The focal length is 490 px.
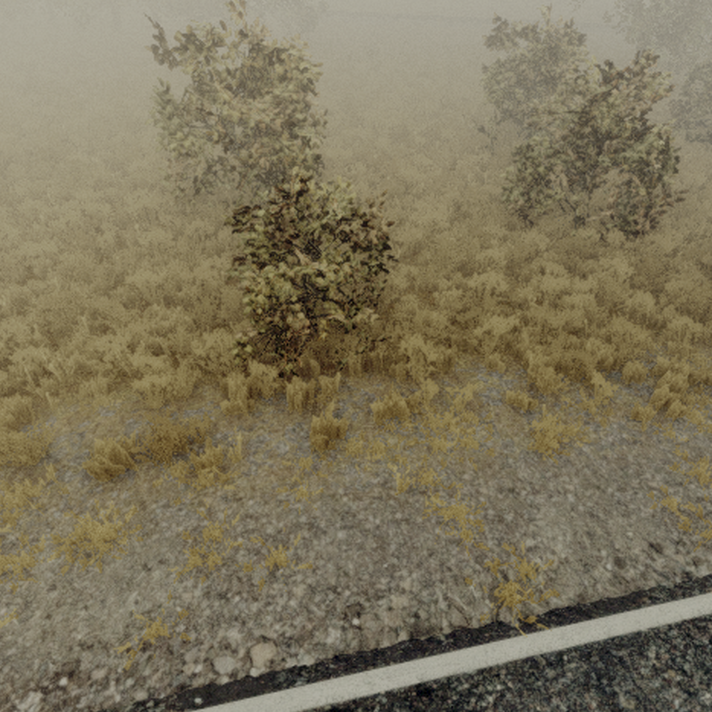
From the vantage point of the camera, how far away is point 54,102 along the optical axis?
16.4 metres

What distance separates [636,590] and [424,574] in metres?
2.01

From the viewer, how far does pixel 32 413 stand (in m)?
6.19

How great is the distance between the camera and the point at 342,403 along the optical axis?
21.2 feet

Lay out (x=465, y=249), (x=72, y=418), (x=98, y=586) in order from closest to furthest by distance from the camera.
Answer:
(x=98, y=586), (x=72, y=418), (x=465, y=249)

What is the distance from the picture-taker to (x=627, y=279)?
8.51 m

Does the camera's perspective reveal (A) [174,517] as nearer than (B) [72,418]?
Yes

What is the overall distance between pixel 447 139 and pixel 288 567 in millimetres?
14681

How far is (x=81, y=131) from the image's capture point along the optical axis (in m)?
14.7

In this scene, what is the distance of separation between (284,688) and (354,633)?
2.31 ft

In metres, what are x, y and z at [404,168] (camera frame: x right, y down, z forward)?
(1.28, -4.85, 12.43)

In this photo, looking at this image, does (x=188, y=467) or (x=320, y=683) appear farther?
(x=188, y=467)

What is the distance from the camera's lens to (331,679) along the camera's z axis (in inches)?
154

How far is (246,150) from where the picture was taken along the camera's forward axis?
9.23m

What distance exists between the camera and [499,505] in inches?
208

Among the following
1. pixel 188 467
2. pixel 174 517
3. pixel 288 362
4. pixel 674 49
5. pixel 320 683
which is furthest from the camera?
pixel 674 49

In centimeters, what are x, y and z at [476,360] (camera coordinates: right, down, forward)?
(184, 6, 732)

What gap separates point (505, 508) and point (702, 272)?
710 cm

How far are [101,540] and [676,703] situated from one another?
515 centimetres

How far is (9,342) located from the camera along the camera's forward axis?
705 cm

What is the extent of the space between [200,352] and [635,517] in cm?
567

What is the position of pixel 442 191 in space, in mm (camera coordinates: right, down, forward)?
(2157, -4060, 11824)

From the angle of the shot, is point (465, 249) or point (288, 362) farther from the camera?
point (465, 249)
